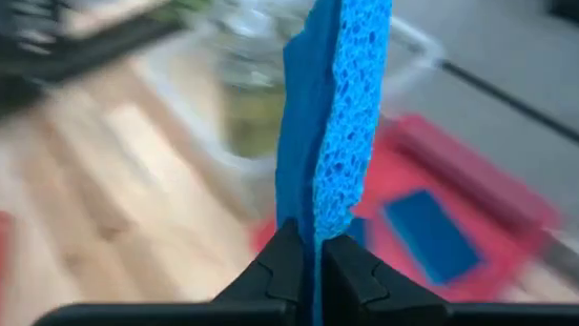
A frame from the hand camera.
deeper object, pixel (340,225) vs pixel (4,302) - Pixel (4,302).
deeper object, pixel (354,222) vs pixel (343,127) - Pixel (354,222).
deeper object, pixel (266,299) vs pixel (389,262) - Pixel (389,262).
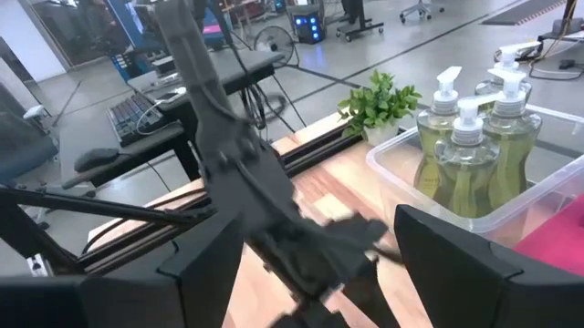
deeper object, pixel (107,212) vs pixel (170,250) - Pixel (107,212).
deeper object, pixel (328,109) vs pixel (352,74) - Pixel (352,74).
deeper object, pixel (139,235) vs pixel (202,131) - Pixel (139,235).
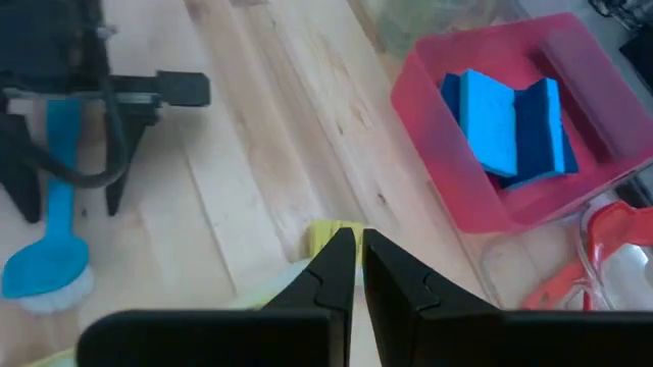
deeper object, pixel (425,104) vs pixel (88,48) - Pixel (425,104).
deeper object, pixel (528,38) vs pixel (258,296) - Pixel (528,38).
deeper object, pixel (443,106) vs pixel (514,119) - Pixel (514,119).
